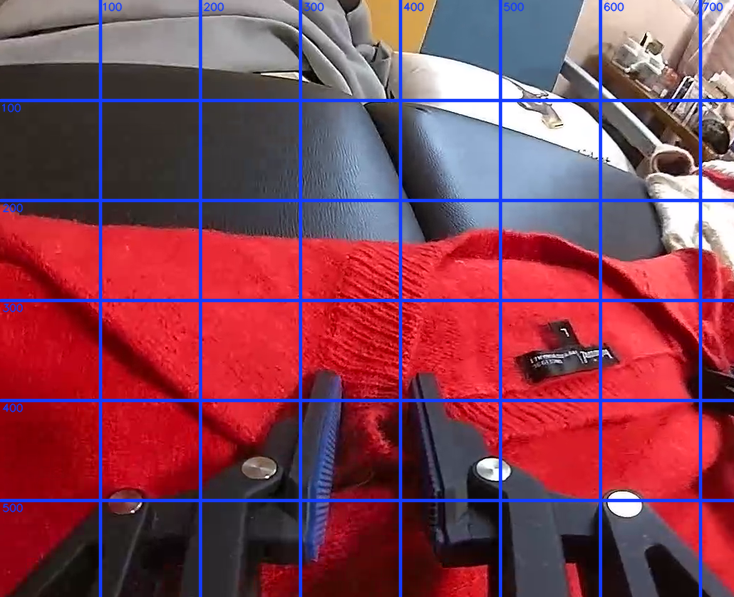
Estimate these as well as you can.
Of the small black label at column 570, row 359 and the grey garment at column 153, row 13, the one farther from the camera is the grey garment.
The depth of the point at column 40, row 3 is 33.9 centimetres.
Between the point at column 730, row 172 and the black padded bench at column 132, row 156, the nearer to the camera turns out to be the black padded bench at column 132, row 156.
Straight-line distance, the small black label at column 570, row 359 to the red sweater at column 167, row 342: 13.1 centimetres.
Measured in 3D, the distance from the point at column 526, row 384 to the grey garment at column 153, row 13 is 54.8 centimetres.
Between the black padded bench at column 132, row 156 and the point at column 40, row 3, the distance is 44.3 centimetres.
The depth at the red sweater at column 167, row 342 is 10.7 centimetres.
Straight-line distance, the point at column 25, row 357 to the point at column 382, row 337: 10.4 centimetres.
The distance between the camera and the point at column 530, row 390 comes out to 13.4 centimetres.
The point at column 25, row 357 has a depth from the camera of 9.2 centimetres.
